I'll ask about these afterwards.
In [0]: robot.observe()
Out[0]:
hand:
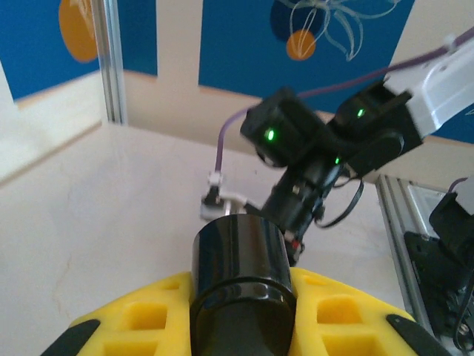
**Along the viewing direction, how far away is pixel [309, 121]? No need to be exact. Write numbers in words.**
Twenty-nine centimetres.

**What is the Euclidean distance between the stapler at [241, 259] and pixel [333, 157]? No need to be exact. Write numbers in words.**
Twenty-six centimetres.

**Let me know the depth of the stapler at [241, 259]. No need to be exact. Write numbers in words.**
Seven centimetres.

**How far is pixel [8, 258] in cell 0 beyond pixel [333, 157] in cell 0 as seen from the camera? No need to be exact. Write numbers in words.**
Nine centimetres.

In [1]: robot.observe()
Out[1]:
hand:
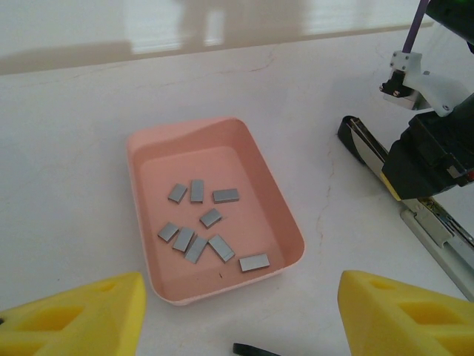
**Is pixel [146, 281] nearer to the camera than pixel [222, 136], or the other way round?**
Pixel [146, 281].

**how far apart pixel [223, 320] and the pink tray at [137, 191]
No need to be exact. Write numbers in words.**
Fourteen centimetres.

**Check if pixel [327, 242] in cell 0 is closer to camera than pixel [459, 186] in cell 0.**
No.

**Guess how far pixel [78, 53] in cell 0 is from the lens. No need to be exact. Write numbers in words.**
Sixty-five centimetres.

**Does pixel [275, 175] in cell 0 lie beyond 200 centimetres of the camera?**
No.

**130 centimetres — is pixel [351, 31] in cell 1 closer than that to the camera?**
Yes.

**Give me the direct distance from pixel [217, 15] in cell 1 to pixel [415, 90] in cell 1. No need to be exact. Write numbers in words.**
Thirty-three centimetres.

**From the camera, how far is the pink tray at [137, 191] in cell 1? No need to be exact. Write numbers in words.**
Twenty-eight centimetres.

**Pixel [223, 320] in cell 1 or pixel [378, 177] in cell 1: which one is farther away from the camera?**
Pixel [378, 177] in cell 1.

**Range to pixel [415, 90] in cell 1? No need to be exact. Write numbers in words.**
Twenty-eight centimetres.

